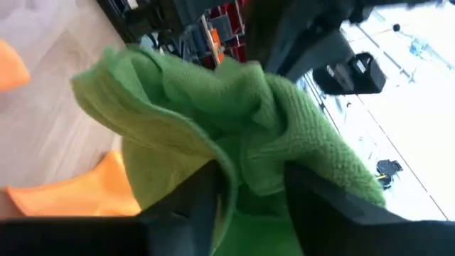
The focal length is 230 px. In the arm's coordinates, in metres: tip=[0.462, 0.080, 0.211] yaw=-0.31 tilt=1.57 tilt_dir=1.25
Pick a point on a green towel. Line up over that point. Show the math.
Green towel: at (250, 167)
Where the gripper would land: left of the picture
Error right in the picture ~ -0.004 m
Error up in the picture ~ -0.007 m
Picture right, in the arm's axes = (cos(yaw), sin(yaw)) = (cos(-0.31), sin(-0.31)) = (0.952, -0.305)
Picture up, in the arm's axes = (-sin(yaw), cos(yaw)) = (0.305, 0.952)
Move = error right * picture right + error up * picture up = -0.004 * (0.952, -0.305) + (-0.007) * (0.305, 0.952) = (-0.006, -0.005) m
Target = tip + move = (0.462, 0.080) + (-0.006, -0.005) = (0.456, 0.075) m
Distance to move = sqrt((-0.006)**2 + (-0.005)**2) = 0.008 m
Lined up before the move (within 0.02 m)? 0.008 < 0.02, so yes
